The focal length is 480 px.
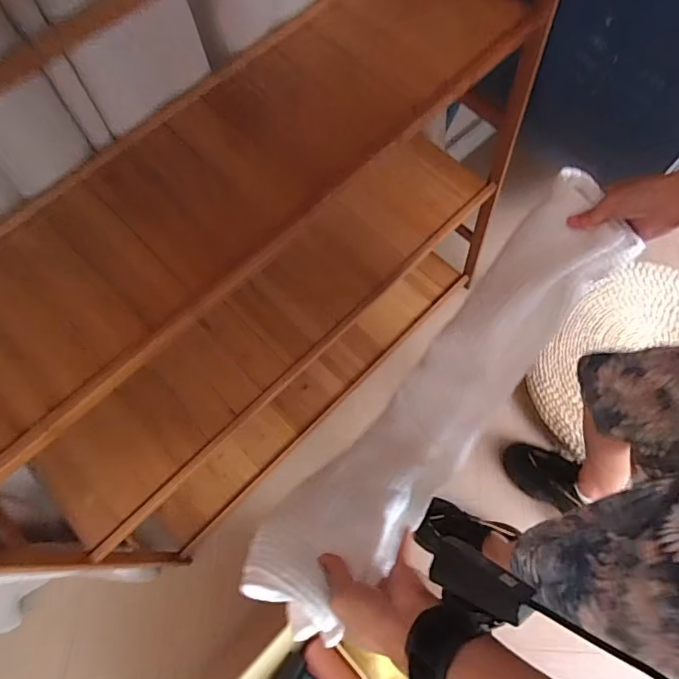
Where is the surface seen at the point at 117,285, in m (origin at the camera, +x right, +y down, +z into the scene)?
(-0.256, -0.062, 0.552)

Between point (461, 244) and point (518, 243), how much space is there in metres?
0.60

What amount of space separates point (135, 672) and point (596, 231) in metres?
1.35

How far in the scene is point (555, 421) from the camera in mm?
1147

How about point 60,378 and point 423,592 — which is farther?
point 60,378

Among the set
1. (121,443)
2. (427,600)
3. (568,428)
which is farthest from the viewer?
(568,428)

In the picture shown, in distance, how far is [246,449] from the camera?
3.680ft

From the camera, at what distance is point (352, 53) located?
62.3 cm

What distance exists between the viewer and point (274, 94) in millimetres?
615

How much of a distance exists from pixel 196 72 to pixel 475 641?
70.7 centimetres

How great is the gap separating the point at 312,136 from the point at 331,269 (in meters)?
0.30

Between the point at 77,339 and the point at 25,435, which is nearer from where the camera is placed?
the point at 25,435

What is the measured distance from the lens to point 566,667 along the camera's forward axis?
101.9 cm

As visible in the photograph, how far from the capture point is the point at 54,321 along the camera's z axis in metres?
0.52

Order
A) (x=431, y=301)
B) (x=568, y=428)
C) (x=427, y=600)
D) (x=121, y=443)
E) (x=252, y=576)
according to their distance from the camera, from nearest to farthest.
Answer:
(x=427, y=600)
(x=252, y=576)
(x=121, y=443)
(x=568, y=428)
(x=431, y=301)

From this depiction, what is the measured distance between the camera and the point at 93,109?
56.1 centimetres

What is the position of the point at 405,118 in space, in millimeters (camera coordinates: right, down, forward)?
(83, -277, 600)

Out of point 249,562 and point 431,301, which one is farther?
point 431,301

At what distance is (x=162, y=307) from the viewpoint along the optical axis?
548 millimetres

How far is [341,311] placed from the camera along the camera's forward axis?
0.87m

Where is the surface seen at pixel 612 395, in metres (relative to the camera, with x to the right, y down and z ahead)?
(0.373, 0.076, 0.653)

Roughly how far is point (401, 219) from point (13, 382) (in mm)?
689

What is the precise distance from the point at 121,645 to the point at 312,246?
41.98 inches
